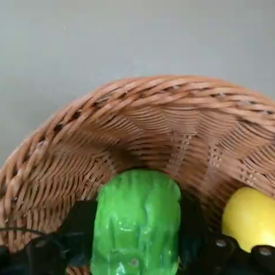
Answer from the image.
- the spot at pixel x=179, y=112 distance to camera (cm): 14.2
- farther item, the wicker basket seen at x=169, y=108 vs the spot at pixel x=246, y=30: spot at pixel x=246, y=30
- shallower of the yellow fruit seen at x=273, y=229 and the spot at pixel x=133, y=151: yellow fruit seen at x=273, y=229
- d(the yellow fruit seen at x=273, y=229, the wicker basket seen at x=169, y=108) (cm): 10.4
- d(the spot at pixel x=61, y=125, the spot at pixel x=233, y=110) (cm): 10.2
